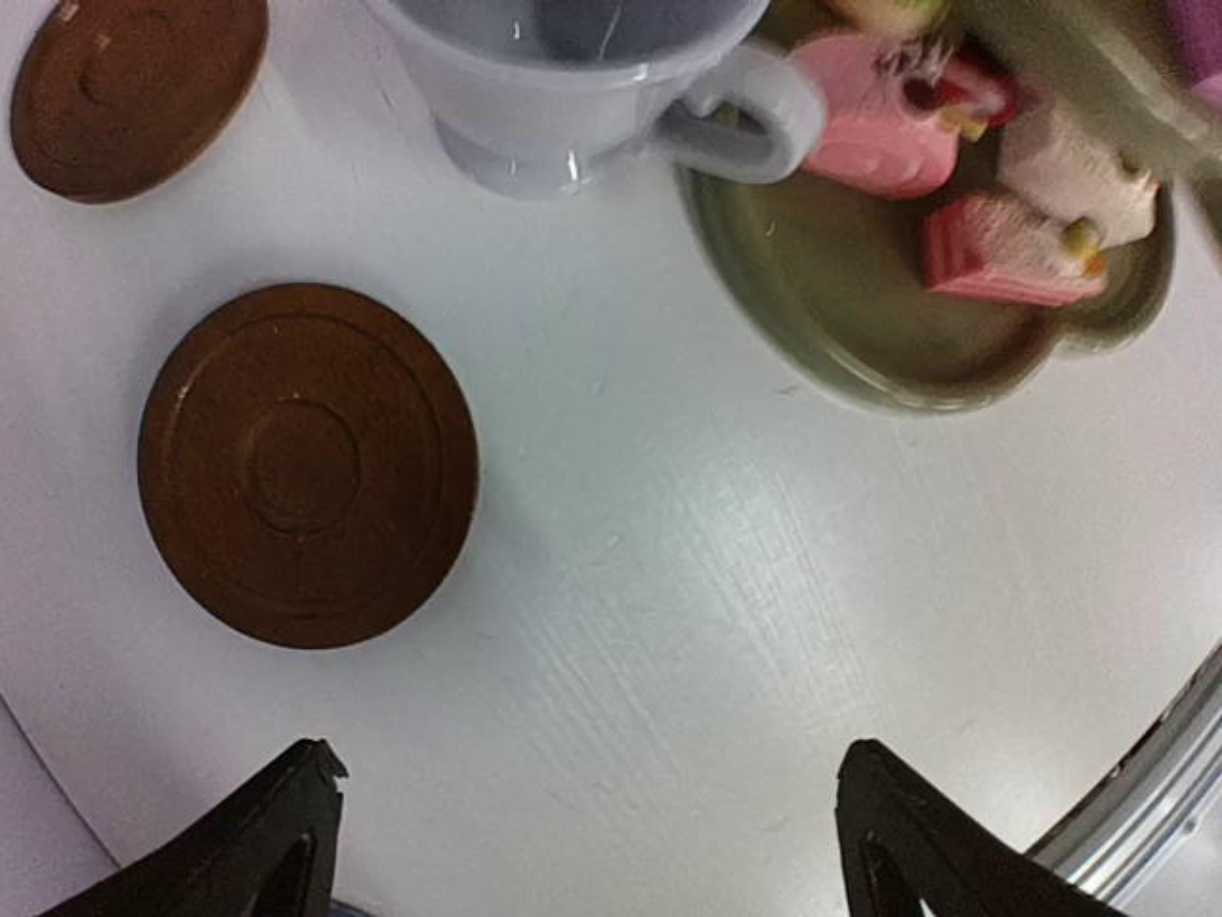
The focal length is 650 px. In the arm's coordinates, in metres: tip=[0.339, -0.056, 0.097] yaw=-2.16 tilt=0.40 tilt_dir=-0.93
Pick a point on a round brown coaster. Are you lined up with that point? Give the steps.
Round brown coaster: pixel (312, 459)
Going straight down, the gripper lands at: (547, 600)
Error right in the picture ~ -0.068 m
Error up in the picture ~ 0.044 m
Picture right, in the arm's axes = (cos(yaw), sin(yaw)) = (cos(-2.16), sin(-2.16)) = (-0.556, -0.831)
Picture up, in the arm's axes = (-sin(yaw), cos(yaw)) = (0.831, -0.556)
Move = error right * picture right + error up * picture up = -0.068 * (-0.556, -0.831) + 0.044 * (0.831, -0.556) = (0.074, 0.032) m
New position = tip + move = (0.339, -0.056) + (0.074, 0.032) = (0.413, -0.024) m
Length of the move = sqrt(0.074**2 + 0.032**2) = 0.081 m
Lined up (within 0.02 m)? 0.081 >= 0.02, so no
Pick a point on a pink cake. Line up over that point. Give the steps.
Pink cake: pixel (990, 249)
Going straight down, the gripper lands at: (547, 600)
Error right in the picture ~ 0.135 m
Error up in the picture ~ 0.109 m
Picture right, in the arm's axes = (cos(yaw), sin(yaw)) = (cos(-2.16), sin(-2.16)) = (-0.556, -0.831)
Picture up, in the arm's axes = (-sin(yaw), cos(yaw)) = (0.831, -0.556)
Move = error right * picture right + error up * picture up = 0.135 * (-0.556, -0.831) + 0.109 * (0.831, -0.556) = (0.016, -0.173) m
New position = tip + move = (0.339, -0.056) + (0.016, -0.173) = (0.355, -0.229) m
Length of the move = sqrt(0.016**2 + (-0.173)**2) = 0.174 m
Lined up before moving (within 0.02 m)? 0.174 >= 0.02, so no
